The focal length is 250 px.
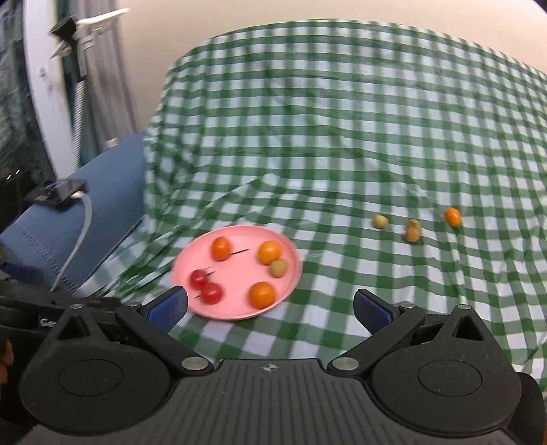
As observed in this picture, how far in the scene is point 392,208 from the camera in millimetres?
508

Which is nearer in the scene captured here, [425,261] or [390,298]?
[390,298]

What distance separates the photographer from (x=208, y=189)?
1.994ft

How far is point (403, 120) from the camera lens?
551 millimetres

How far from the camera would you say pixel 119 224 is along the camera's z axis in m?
0.432

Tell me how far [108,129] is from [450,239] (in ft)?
3.677

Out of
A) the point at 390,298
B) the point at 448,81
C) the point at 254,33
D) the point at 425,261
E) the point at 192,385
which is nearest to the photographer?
the point at 192,385

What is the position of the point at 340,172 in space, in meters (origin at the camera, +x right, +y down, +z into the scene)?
(0.165, -0.134, 0.586)

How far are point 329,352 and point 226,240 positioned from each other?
244mm

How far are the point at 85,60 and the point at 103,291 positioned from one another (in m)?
0.795

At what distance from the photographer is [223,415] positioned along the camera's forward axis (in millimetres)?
40

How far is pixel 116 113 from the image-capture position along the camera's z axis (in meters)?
0.865

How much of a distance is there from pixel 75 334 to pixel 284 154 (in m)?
0.625

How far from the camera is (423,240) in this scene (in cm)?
42.8

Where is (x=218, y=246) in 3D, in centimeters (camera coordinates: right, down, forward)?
(-8.8, 2.9, 41.9)

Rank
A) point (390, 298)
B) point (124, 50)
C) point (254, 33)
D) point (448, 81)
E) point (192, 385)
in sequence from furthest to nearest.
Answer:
1. point (124, 50)
2. point (254, 33)
3. point (448, 81)
4. point (390, 298)
5. point (192, 385)

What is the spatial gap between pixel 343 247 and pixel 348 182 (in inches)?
8.03

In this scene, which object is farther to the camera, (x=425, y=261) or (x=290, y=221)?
(x=290, y=221)

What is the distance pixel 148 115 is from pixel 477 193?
1.268m

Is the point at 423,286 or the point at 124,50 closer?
the point at 423,286

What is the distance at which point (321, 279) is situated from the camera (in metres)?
0.384

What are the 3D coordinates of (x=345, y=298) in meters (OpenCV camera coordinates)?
(0.107, 0.101, 0.351)

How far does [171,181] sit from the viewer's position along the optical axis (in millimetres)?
578
